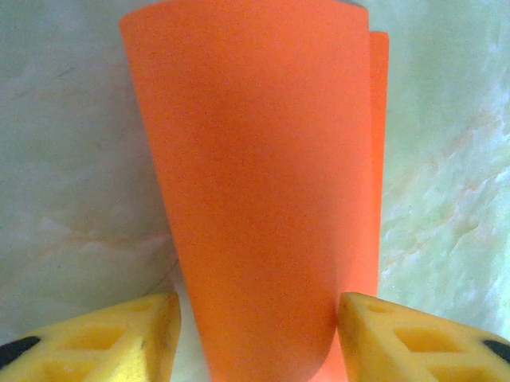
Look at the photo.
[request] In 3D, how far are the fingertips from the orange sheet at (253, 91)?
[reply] 2.3in
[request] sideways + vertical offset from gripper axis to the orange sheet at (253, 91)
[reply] left: 0.1in; up: 2.2in
